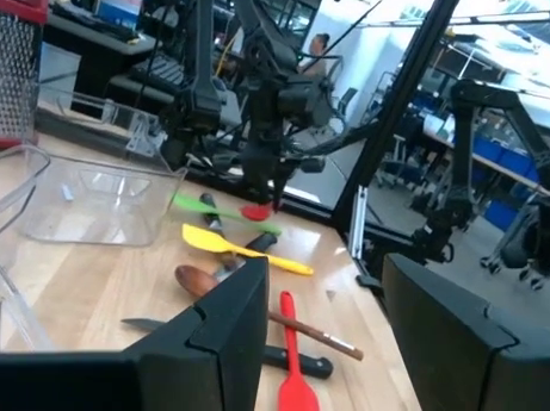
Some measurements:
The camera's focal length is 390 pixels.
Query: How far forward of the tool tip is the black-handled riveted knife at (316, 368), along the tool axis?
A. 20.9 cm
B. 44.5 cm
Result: A
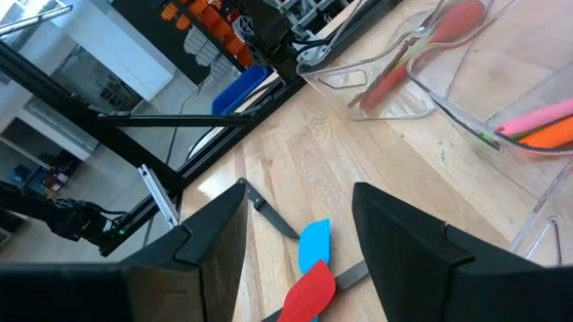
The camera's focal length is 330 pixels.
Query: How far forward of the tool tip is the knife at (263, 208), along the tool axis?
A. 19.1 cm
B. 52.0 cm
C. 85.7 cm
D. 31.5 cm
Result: D
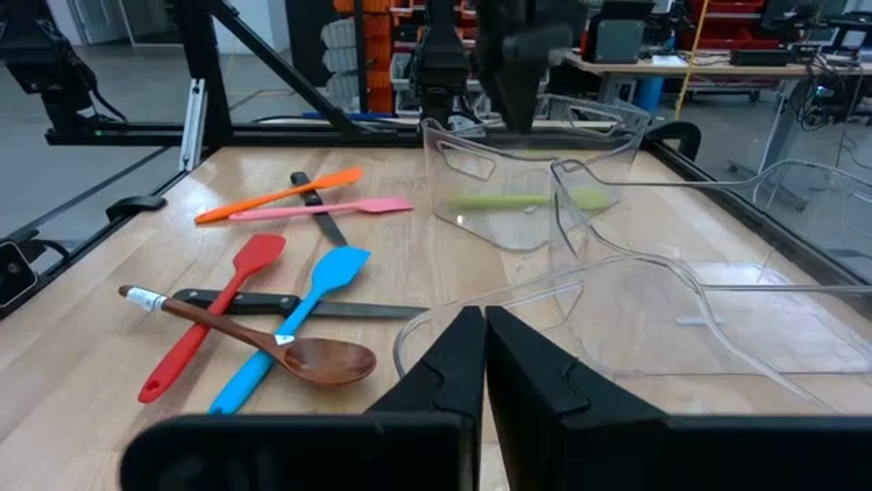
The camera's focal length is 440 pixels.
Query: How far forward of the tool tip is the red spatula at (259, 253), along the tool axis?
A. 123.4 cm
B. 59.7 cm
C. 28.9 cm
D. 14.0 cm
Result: C
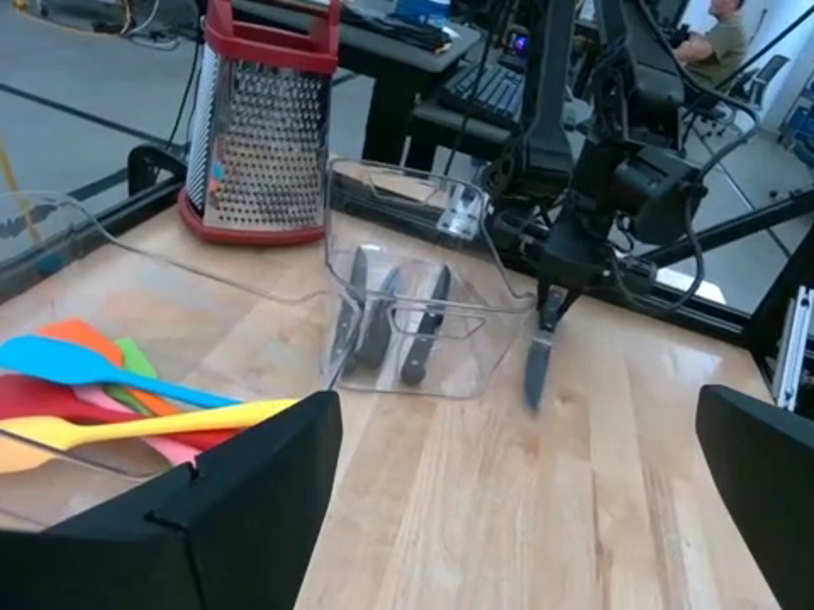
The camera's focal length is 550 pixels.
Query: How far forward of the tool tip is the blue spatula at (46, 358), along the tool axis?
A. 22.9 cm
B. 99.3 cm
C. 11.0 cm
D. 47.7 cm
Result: A
